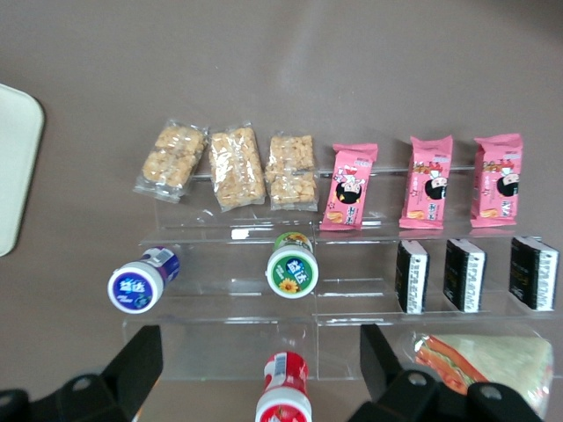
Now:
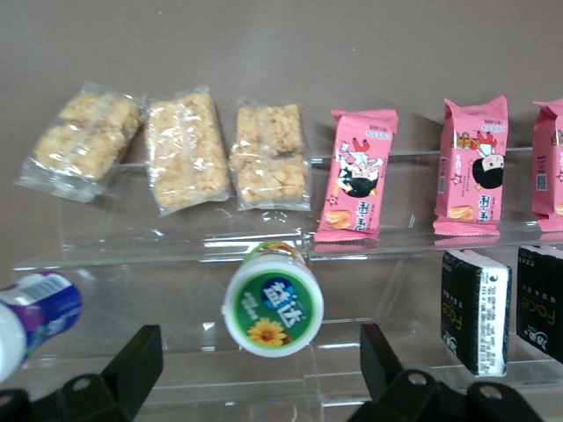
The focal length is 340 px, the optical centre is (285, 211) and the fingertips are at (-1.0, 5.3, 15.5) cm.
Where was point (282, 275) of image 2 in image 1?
[297, 257]
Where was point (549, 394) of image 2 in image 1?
[446, 324]
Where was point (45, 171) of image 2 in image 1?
[149, 182]
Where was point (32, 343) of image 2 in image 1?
[165, 286]
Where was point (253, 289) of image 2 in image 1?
[282, 263]
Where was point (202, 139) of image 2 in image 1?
[247, 161]
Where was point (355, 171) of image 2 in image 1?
[346, 187]
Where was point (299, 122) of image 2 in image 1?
[312, 149]
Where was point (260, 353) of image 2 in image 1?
[285, 296]
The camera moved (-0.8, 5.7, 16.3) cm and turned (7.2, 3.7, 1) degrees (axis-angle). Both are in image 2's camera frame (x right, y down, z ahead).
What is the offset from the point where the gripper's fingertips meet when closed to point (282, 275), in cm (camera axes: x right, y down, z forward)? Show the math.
In image 1: (297, 257)
Lens distortion: small
Corrected for the turn = (297, 257) rotated by (-7.2, -3.7, -1) degrees = (276, 301)
Parallax in y = 301 - 275 = 26 px
Pixels from centre = 301 - 211 = 90 px
Depth = (focal length * move down - pixels from centre * move ahead) / parallax = (340 * 5.7 - 90 * 16.3) / 26 = (1938 - 1467) / 26 = 471 / 26 = 18.1 cm
Right of the camera = (x - centre x) * depth / focal length = (282 - 285) * 18.1 / 340 = -0.2 cm
Down from the camera = (y - centre y) * depth / focal length = (275 - 211) * 18.1 / 340 = 3.4 cm
Offset = (right, down, depth) - fingertips = (-0.2, 3.4, 18.1) - (-1.0, 5.3, 15.5) = (0.8, -1.9, 2.6) cm
Between the fingers? no
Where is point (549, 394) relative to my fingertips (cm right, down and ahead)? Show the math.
In image 1: (446, 324)
Lens distortion: small
Corrected for the turn = (446, 324) rotated by (-7.2, -3.7, -1) degrees = (430, 367)
Parallax in x = 430 - 549 = -119 px
Pixels from centre = 430 - 285 = 145 px
Depth = (focal length * move right - pixels from centre * move ahead) / parallax = (340 * (-0.8) - 145 * 16.3) / (-119) = (-272 - 2363.5) / (-119) = -2635.5 / (-119) = 22.1 cm
Right of the camera: about 17.3 cm
Down from the camera: about 12.0 cm
Offset = (right, down, depth) - fingertips = (17.3, 12.0, 22.1) - (-1.0, 5.3, 15.5) = (18.3, 6.7, 6.6) cm
Between the fingers? no
